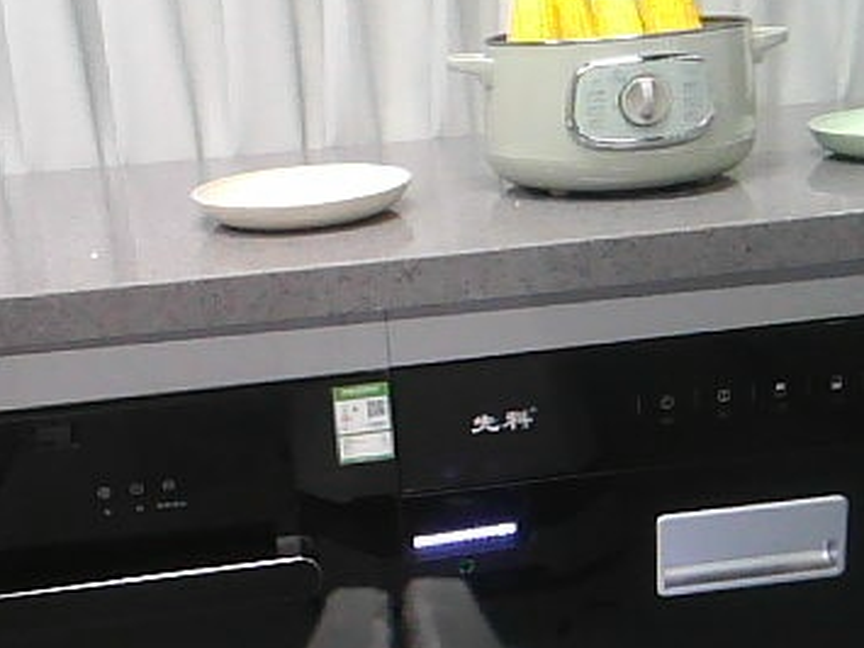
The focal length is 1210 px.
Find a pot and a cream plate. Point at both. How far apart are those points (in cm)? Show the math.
Pot: pixel (612, 110), depth ≈ 98.3 cm
Cream plate: pixel (271, 208), depth ≈ 98.4 cm
Offset in the image plane ≈ 28.8 cm
Depth offset = 98.4 - 98.3 = 0.1 cm
Total distance = sqrt(offset in the image plane^2 + depth offset^2) = sqrt(28.8^2 + 0.1^2) = 28.8 cm
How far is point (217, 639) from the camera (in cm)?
97.7
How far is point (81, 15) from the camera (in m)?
1.431
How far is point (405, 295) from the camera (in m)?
0.901
